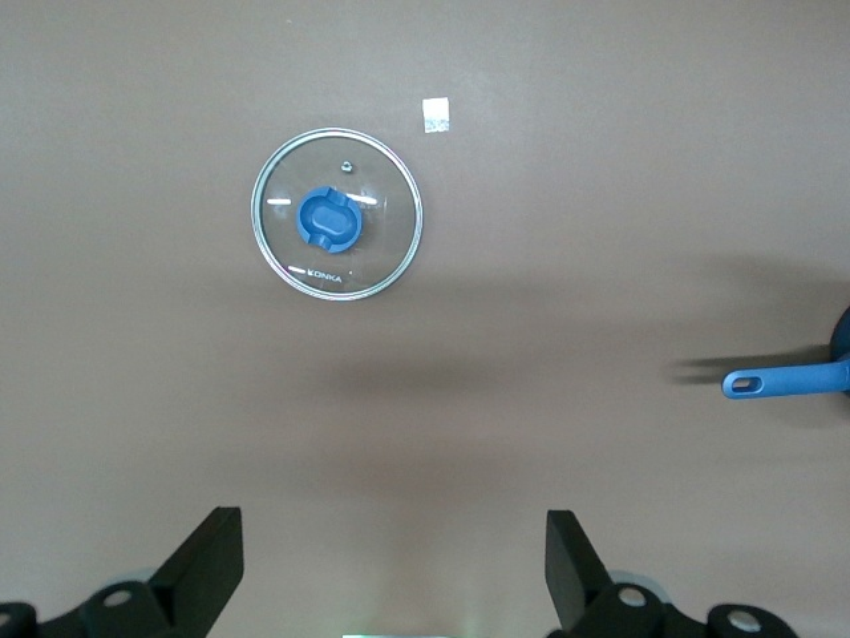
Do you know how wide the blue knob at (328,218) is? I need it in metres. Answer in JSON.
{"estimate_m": 0.061}

